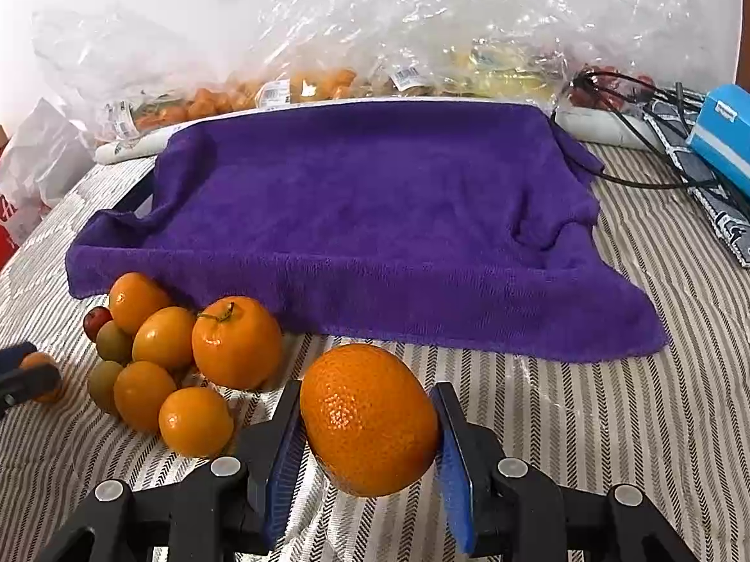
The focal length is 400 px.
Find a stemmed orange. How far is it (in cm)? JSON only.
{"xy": [237, 341], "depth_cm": 16.3}
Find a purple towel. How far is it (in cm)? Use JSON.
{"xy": [362, 215], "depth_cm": 25.6}
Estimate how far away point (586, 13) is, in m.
0.277
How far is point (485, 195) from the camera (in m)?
0.250
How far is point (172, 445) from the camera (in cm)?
14.7
